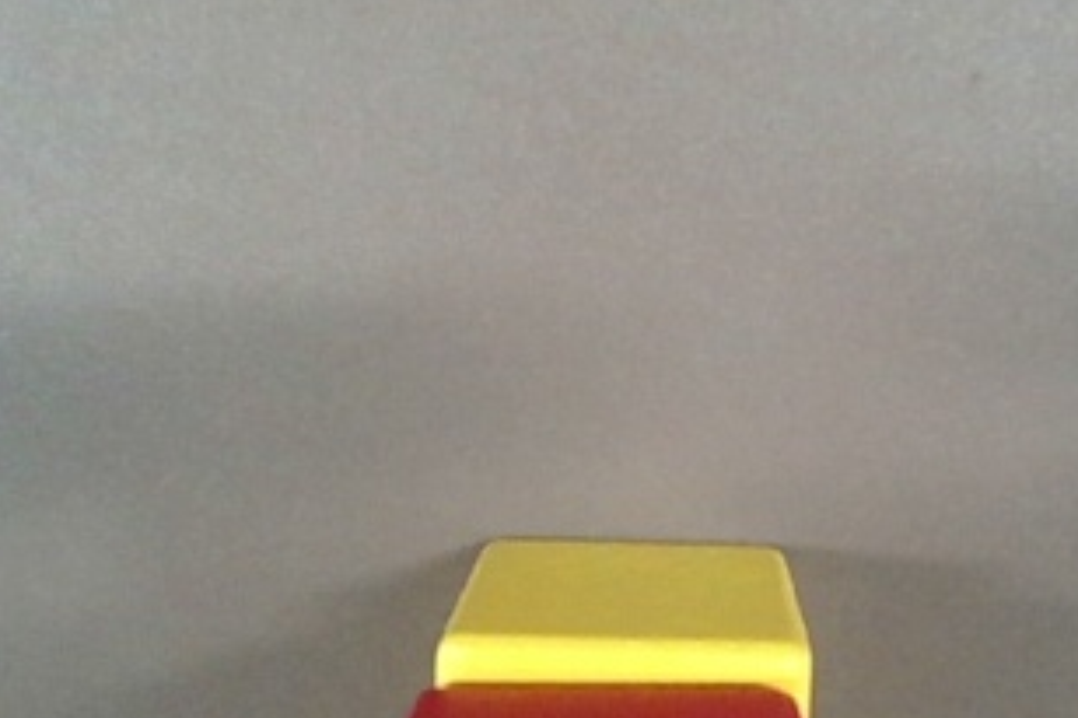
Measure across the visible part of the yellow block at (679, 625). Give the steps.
Real span ≈ 5.1 cm
Edges: (455, 602), (806, 639)
Span in pixels = √((806 − 455)² + (639 − 602)²) = 353 px
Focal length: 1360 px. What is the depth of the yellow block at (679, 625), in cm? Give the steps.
Depth = focal length × real span ÷ span in pixels = 1360 × 5.1 ÷ 353 = 19.6 cm
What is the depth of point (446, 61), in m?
0.213
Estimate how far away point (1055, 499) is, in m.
0.226
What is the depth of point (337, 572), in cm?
23.0
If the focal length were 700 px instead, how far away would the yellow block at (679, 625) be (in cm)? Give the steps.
Depth = focal length × real span ÷ span in pixels = 700 × 5.1 ÷ 353 = 10.1 cm
